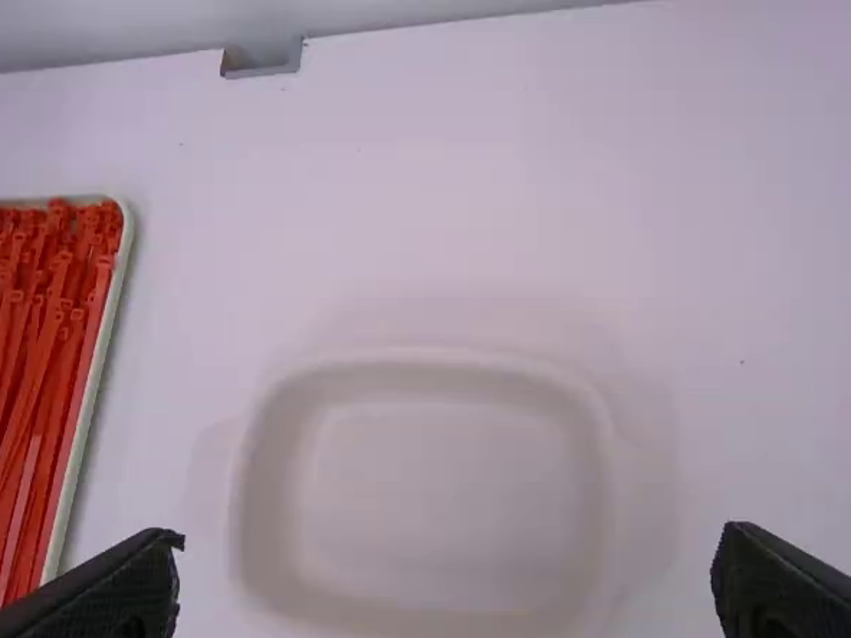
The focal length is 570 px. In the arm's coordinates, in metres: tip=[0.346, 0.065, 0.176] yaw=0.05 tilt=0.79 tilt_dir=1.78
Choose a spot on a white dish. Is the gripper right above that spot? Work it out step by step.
White dish: at (431, 489)
Going straight down, the gripper lands at: (516, 547)
Error right in the image ≈ -0.045 m
Error up in the image ≈ 0.030 m
Image right, in the arm's axes = (cos(yaw), sin(yaw)) = (cos(0.05), sin(0.05)) = (0.999, 0.050)
Image up, in the arm's axes = (-sin(yaw), cos(yaw)) = (-0.050, 0.999)
Move = error right * image right + error up * image up = -0.045 * (0.999, 0.050) + 0.030 * (-0.050, 0.999) = (-0.046, 0.028) m
New position = tip + move = (0.346, 0.065) + (-0.046, 0.028) = (0.300, 0.093) m
Distance to move = sqrt((-0.046)^2 + 0.028^2) = 0.054 m
Lined up (within 0.02 m)? 0.054 >= 0.02, so no
